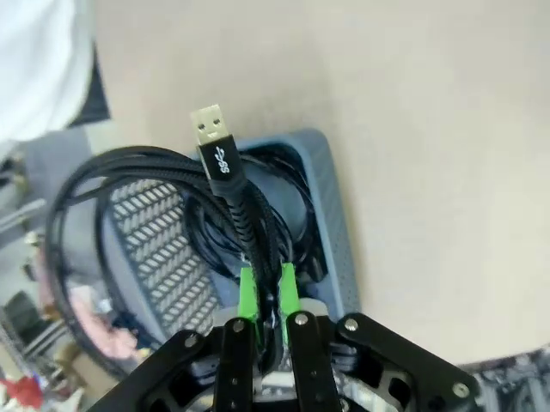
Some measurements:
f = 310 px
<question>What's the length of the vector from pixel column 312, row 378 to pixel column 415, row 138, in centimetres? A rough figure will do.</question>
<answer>Taking depth into account, pixel column 312, row 378 and pixel column 415, row 138 are 28 centimetres apart.</answer>
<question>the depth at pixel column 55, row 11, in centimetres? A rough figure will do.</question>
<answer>Measured from the camera, pixel column 55, row 11 is 28 centimetres away.</answer>
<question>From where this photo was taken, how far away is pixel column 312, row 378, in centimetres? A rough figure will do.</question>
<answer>From where the picture was taken, pixel column 312, row 378 is about 8 centimetres away.</answer>
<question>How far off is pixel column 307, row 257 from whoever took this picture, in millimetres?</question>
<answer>Measured from the camera, pixel column 307, row 257 is 344 millimetres away.</answer>
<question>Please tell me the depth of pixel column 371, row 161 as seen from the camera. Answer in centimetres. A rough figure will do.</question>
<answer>Measured from the camera, pixel column 371, row 161 is 31 centimetres away.</answer>
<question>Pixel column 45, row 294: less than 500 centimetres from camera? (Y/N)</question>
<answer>Y.</answer>
